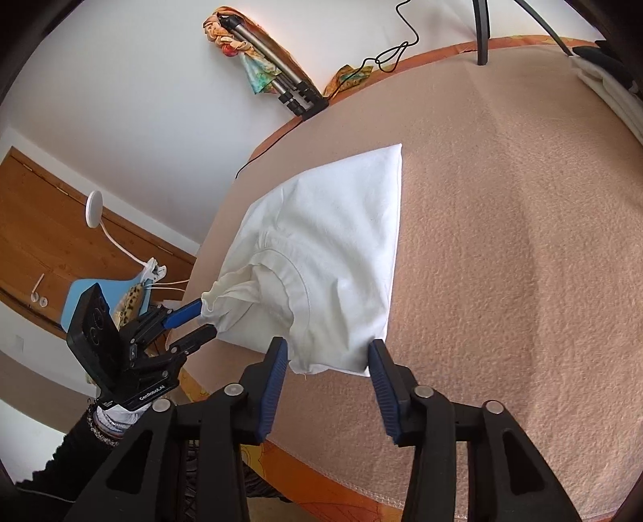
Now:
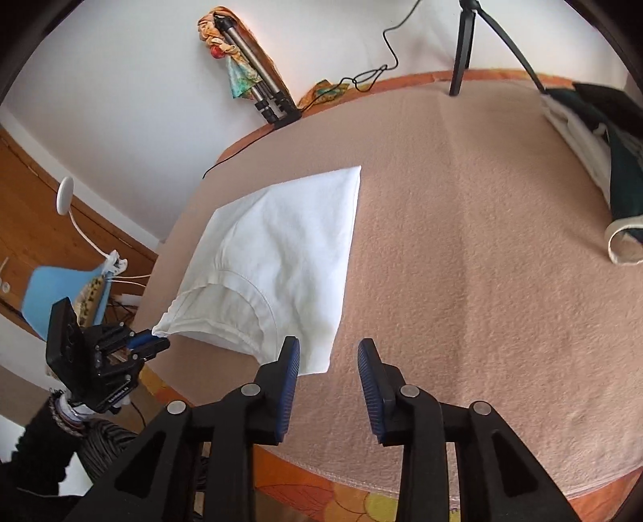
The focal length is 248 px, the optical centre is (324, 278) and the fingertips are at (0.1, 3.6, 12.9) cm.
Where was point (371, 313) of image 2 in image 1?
[429, 307]
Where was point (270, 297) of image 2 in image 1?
[310, 295]
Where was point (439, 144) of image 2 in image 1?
[479, 113]
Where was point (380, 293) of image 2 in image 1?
[437, 283]
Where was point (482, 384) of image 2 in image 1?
[557, 388]
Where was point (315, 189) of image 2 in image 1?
[353, 171]
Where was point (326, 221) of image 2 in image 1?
[367, 203]
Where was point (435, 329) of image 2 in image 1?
[504, 323]
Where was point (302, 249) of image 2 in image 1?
[343, 237]
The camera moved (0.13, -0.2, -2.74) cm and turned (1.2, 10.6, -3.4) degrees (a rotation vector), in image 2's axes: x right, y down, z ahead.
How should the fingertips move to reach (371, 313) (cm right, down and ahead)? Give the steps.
Same point in image 1: (429, 307)
Lens distortion: small
Without the rotation = (429, 307) rotated by (-1.2, -10.6, 3.4) degrees = (377, 315)
Shift in x = 377 - 371 = 6 px, too small to triangulate
Estimated depth ≈ 17.2 cm
Right of the camera ≈ 3.4 cm
Down from the camera ≈ 2.5 cm
Offset = (right, down, depth) - fingertips = (3.4, 2.5, 17.2) - (0.1, 3.6, 12.9) = (3.3, -1.1, 4.3) cm
If I closed now, would that point be between the fingertips? no
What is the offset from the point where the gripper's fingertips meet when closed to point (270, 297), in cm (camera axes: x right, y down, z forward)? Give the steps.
Same point in image 1: (310, 295)
Lens distortion: small
Without the rotation = (310, 295) rotated by (-1.2, -10.6, 3.4) degrees = (262, 299)
Shift in x = 262 - 270 = -8 px, too small to triangulate
Estimated depth ≈ 20.0 cm
Right of the camera = (x - centre x) * depth / focal length = (270 - 324) * 20.0 / 248 = -4.4 cm
Down from the camera = (y - centre y) * depth / focal length = (297 - 278) * 20.0 / 248 = 1.5 cm
Offset = (right, down, depth) - fingertips = (-4.4, 1.5, 20.0) - (0.1, 3.6, 12.9) = (-4.5, -2.1, 7.1) cm
If I closed now, would that point be between the fingertips? no
